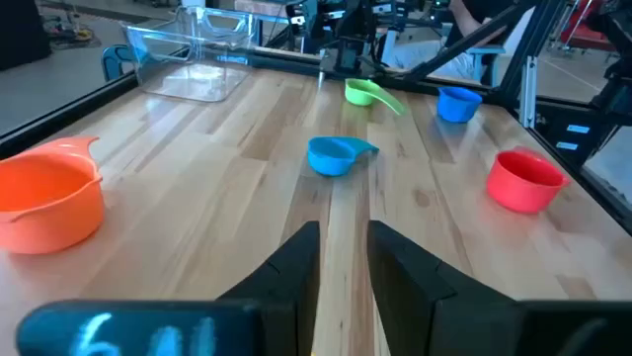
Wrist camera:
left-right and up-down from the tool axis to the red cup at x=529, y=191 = right by 0.233 metres, then down by 0.080 metres
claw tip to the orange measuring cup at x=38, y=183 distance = 0.317 metres
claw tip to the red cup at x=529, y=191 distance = 0.346 metres
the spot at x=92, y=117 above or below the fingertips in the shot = above
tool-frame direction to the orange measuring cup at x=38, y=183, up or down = down
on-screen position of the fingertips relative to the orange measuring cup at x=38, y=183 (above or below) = below
